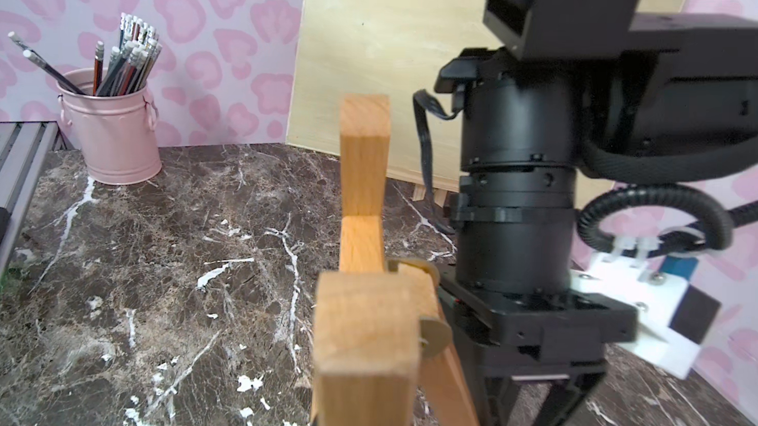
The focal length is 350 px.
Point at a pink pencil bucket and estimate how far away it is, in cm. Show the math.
Location: (111, 124)
Endpoints: (107, 97), (113, 184)
Size in the image = √((113 - 107)² + (184 - 97)²) = 87 px
Physical size ≈ 11.0 cm
Depth = focal length · physical size / size in the image = 350 · 11.0 / 87 = 44.3 cm
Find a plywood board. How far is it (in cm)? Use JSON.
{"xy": [392, 15], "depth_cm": 42.1}
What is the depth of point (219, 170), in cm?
53.7
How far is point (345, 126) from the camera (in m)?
0.10
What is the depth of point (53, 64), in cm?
50.5
